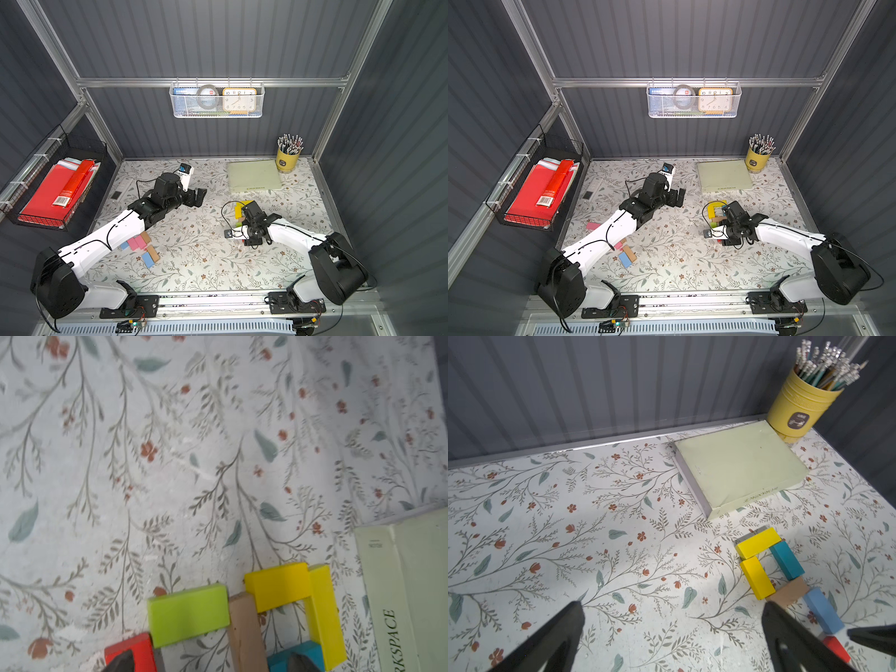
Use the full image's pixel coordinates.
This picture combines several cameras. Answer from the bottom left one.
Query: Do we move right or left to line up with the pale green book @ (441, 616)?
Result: right
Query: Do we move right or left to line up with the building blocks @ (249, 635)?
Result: right
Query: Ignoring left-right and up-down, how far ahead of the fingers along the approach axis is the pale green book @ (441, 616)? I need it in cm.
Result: ~15 centimetres
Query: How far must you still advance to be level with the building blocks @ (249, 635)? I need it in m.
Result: ~0.08 metres
